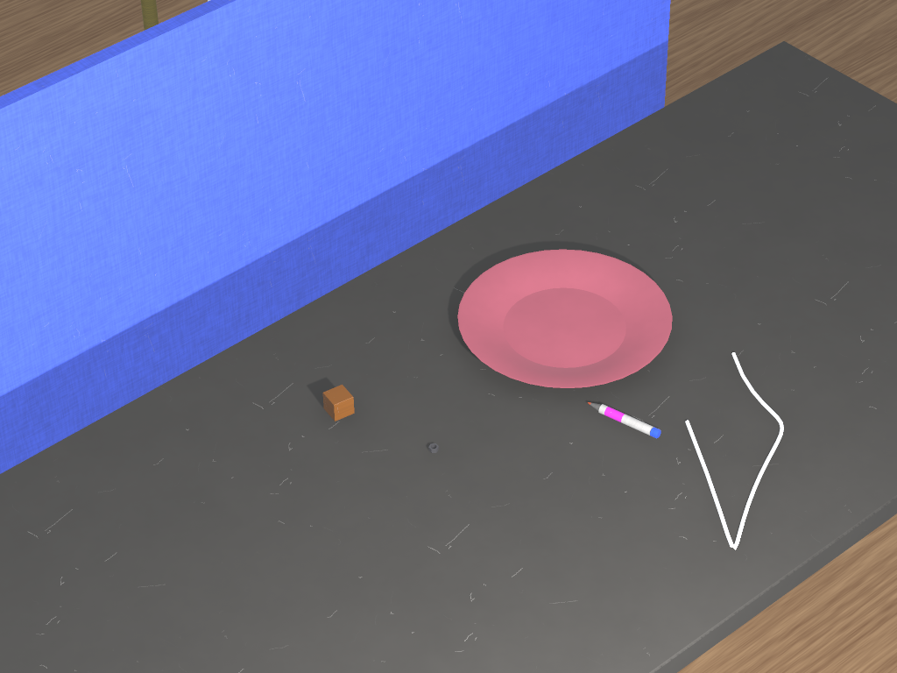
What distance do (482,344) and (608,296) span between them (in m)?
0.174

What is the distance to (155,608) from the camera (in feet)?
7.659

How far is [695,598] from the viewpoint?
2.335 meters

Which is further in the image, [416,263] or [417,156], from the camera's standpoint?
[417,156]

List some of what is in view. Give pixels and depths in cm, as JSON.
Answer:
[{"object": "pen", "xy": [626, 420], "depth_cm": 252.1}, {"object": "plate", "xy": [565, 318], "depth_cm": 265.8}]

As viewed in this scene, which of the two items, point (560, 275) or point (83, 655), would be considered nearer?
point (83, 655)

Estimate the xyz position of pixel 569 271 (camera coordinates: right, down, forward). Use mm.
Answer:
(141, -76, 2711)

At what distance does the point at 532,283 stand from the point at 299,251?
40.3 cm

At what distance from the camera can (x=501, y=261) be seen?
9.002 feet

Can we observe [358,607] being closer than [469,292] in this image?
Yes

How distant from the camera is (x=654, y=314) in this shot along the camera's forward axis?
2.645 meters

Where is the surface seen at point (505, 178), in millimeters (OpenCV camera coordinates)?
(77, -216, 3194)

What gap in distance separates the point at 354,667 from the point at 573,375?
1.543ft

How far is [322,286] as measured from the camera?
3.046 m

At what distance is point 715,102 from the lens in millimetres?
2981

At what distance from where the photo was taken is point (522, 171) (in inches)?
126.51

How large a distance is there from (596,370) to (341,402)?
0.944ft

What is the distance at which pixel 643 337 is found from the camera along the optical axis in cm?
261.9
